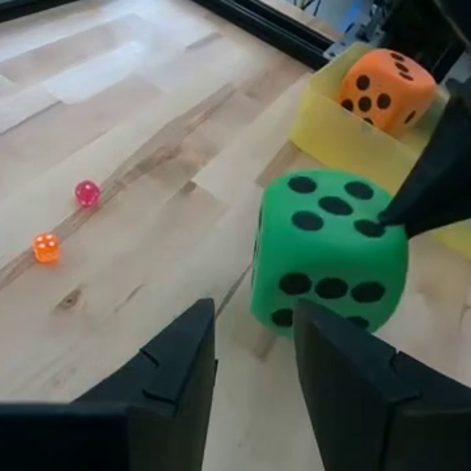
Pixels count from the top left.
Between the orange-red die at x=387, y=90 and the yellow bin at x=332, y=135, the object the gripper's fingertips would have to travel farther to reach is the orange-red die.
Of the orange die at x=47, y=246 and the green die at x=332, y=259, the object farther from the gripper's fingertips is the orange die.
